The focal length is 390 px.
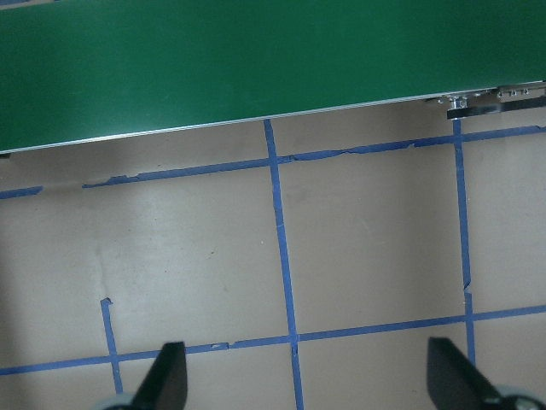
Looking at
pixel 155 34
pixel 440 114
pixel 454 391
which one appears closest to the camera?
pixel 454 391

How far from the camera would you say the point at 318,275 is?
1.729 feet

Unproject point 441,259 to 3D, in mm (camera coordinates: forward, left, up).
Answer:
(525, -220, -73)

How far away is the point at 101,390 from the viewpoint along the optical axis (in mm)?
544

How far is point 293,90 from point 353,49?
0.077 meters

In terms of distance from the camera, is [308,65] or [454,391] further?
[308,65]

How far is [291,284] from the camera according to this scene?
20.80 inches

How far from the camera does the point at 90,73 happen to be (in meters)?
0.418

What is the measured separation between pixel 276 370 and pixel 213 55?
1.346ft

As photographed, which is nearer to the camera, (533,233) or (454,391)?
(454,391)

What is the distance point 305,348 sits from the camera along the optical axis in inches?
21.18

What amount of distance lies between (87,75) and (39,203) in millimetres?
200

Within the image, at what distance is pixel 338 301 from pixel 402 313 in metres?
0.088

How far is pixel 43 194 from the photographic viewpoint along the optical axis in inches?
20.25

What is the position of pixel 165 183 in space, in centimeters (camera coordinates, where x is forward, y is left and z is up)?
(51.3, 14.5, 2.8)

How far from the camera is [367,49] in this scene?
0.421 meters

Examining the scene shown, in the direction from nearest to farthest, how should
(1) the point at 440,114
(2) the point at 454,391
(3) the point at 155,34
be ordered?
(2) the point at 454,391
(3) the point at 155,34
(1) the point at 440,114

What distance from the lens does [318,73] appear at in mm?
421

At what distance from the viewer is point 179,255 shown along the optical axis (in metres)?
0.524

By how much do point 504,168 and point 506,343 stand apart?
0.784 feet

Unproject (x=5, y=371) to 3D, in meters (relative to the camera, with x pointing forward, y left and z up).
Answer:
(0.541, 0.374, -0.231)

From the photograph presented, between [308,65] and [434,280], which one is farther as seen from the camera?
[434,280]

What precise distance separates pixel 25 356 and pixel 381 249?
50.7 centimetres
